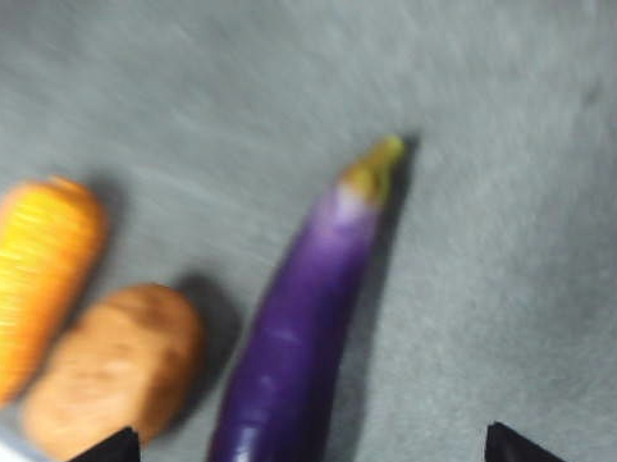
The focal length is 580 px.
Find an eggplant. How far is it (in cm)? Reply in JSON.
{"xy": [266, 448], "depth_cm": 22.1}
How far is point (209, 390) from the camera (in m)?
0.287
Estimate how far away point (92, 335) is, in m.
0.254
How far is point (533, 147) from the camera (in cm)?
24.2
